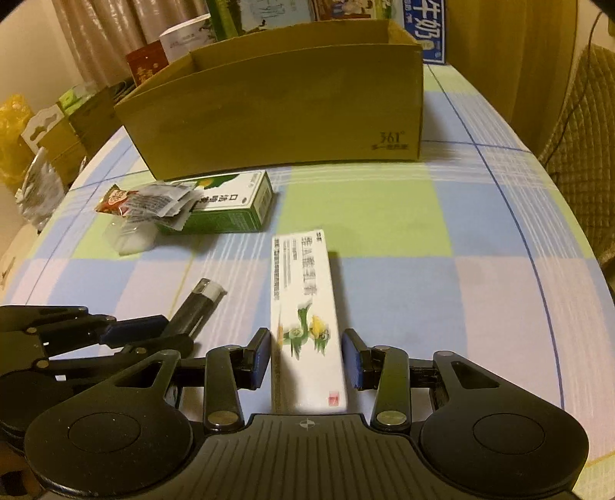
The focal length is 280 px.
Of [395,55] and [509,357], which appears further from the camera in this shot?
[395,55]

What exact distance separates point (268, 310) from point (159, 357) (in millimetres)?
123

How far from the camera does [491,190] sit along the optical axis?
9.41 inches

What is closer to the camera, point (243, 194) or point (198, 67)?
point (243, 194)

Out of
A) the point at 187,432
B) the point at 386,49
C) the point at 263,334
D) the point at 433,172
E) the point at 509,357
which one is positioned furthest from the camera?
the point at 433,172

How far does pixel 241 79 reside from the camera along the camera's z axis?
8.71 inches

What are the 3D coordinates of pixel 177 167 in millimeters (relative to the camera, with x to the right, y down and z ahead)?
(-162, -125, 322)

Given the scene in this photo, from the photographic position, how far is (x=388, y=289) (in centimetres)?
19.8

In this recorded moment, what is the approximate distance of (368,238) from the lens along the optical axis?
22.8 centimetres

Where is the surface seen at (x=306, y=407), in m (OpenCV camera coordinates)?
(0.000, 0.060, 0.112)

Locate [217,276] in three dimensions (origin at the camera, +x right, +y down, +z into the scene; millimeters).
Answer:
(-73, 8, 230)

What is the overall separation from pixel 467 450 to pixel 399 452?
14 mm

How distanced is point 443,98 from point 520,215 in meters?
0.269

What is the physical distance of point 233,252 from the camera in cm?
24.4

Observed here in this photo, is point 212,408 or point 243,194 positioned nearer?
point 212,408

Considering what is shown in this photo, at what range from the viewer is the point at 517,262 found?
188 millimetres

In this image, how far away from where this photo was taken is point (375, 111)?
237 mm

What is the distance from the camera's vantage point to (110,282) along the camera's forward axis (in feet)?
0.817

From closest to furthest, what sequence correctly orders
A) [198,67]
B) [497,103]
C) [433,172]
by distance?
1. [433,172]
2. [198,67]
3. [497,103]

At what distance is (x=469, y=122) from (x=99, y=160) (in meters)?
0.684

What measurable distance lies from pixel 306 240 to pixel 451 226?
134 millimetres

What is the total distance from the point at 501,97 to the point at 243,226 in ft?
2.678

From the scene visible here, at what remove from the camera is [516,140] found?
11.16 inches
